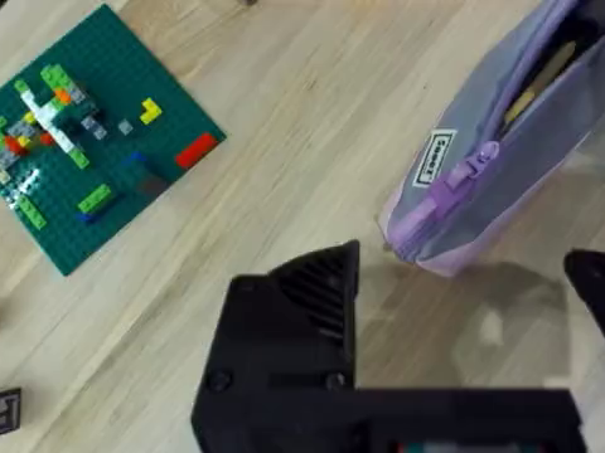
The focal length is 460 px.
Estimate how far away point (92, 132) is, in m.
0.345
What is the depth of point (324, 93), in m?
0.361
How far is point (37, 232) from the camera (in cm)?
34.9
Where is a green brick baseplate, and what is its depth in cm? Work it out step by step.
Pixel: (80, 140)
Opposite edges: (6, 204), (163, 67)
Size in the image = √((163 - 6)² + (204 - 67)²) = 208 px
True size ≈ 16.1 cm
Depth = focal length × true size / size in the image = 460 × 16.1 / 208 = 35.6 cm
